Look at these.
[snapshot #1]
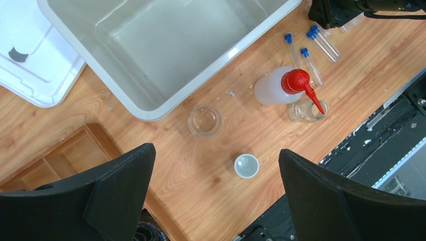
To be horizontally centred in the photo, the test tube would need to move left.
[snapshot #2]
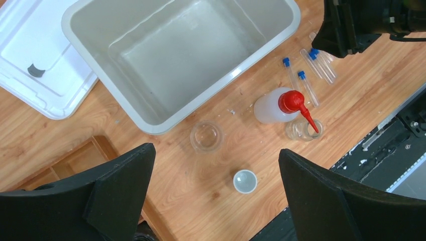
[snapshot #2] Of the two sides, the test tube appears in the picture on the right.
